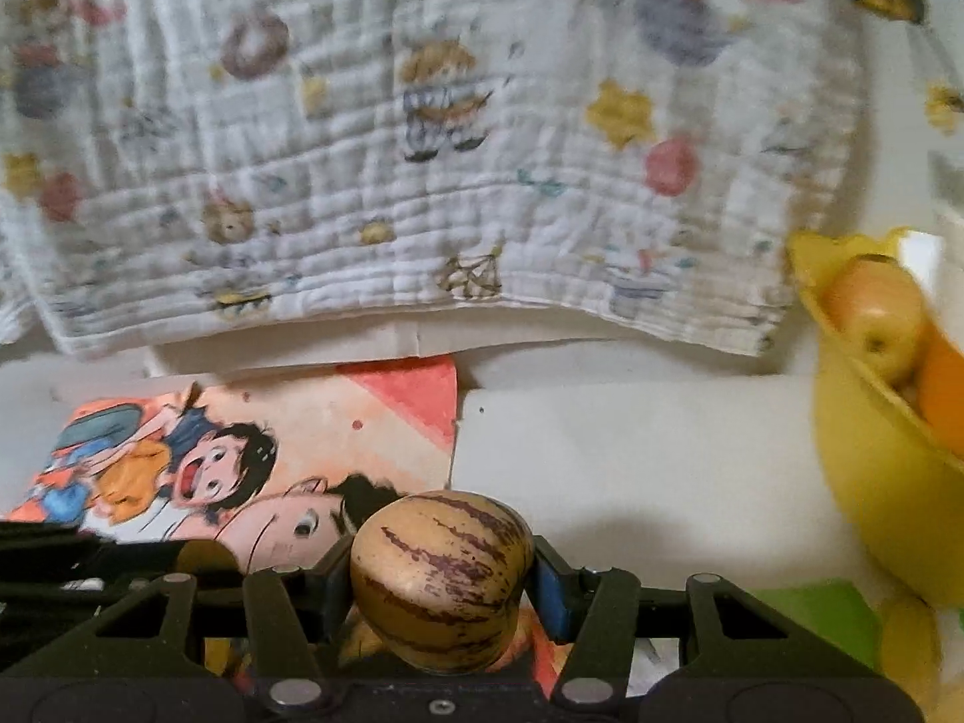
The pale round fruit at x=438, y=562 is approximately 4 centimeters in width.
